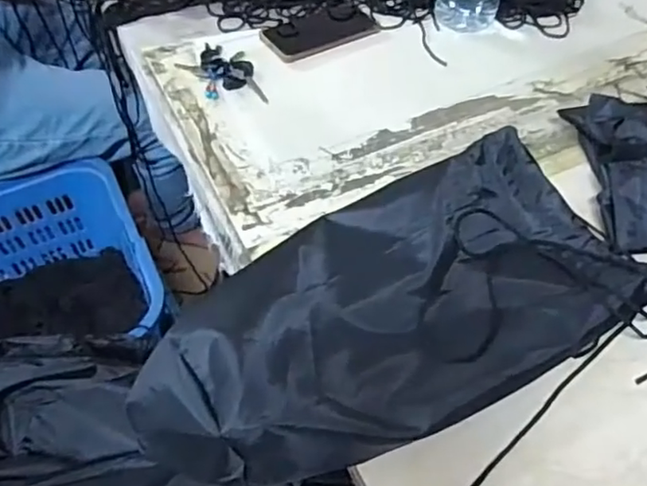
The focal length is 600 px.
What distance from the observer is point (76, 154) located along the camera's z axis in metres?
1.048

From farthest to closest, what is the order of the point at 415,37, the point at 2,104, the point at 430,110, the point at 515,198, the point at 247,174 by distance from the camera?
1. the point at 2,104
2. the point at 415,37
3. the point at 430,110
4. the point at 247,174
5. the point at 515,198

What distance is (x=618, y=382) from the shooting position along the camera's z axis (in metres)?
0.505

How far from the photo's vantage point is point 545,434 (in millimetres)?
476

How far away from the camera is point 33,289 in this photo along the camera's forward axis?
1.189m

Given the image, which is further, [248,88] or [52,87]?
[52,87]

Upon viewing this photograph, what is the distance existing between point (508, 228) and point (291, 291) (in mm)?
230

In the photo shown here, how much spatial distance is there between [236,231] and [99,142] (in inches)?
21.94

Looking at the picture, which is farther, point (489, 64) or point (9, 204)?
point (9, 204)

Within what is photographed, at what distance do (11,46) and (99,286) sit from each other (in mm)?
459

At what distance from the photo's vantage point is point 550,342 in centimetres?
50.5

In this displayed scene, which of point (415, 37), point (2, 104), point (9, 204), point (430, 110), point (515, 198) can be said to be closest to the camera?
point (515, 198)

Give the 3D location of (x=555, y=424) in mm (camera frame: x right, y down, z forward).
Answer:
(188, 147, 480)

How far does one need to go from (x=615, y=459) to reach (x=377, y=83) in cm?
50.2

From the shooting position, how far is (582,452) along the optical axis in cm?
46.6

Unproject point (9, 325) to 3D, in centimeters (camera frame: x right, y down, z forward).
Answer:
(-62.2, 16.3, 121.3)

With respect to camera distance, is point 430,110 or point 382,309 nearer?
point 382,309

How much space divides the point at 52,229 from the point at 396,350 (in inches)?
34.50

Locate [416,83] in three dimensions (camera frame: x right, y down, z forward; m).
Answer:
(0.119, -0.204, 0.763)

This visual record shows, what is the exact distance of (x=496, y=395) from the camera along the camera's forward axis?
0.480 metres

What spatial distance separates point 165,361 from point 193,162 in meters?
0.303

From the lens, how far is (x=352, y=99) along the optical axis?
2.419 feet

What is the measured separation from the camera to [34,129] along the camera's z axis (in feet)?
3.244
